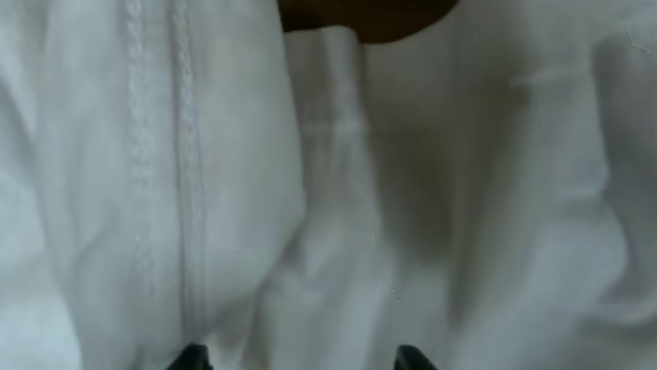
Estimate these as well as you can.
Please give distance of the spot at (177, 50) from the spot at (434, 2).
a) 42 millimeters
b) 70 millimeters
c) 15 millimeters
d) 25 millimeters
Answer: b
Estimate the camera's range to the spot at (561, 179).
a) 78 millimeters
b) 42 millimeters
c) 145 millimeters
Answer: c
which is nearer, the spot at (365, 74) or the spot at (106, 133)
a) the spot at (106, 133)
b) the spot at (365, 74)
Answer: a
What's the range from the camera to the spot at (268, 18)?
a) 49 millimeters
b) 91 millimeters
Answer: b
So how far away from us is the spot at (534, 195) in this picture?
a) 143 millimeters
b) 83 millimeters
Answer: a
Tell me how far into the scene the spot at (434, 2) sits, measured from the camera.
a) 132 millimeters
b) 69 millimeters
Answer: a
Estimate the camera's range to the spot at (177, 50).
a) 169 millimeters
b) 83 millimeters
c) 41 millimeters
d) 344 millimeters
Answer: b
